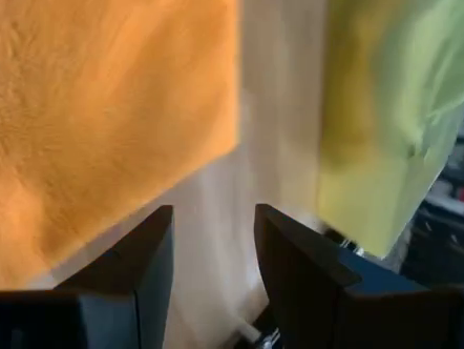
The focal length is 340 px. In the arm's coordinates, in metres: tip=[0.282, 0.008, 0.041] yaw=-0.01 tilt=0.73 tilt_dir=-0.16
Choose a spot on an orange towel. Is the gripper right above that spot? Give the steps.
Orange towel: at (23, 108)
Going straight down, the gripper lands at: (136, 170)
Offset right in the image ≈ -0.037 m
Offset up in the image ≈ 0.033 m
Image right, in the arm's axes = (cos(yaw), sin(yaw)) = (cos(-0.01), sin(-0.01)) = (1.000, -0.010)
Image up, in the arm's axes = (-sin(yaw), cos(yaw)) = (0.010, 1.000)
Move = offset right * image right + offset up * image up = -0.037 * (1.000, -0.010) + 0.033 * (0.010, 1.000) = (-0.037, 0.033) m
New position = tip + move = (0.282, 0.008) + (-0.037, 0.033) = (0.245, 0.041) m
Length of the move = sqrt((-0.037)^2 + 0.033^2) = 0.050 m
Lined up (within 0.02 m)? 0.050 >= 0.02, so no
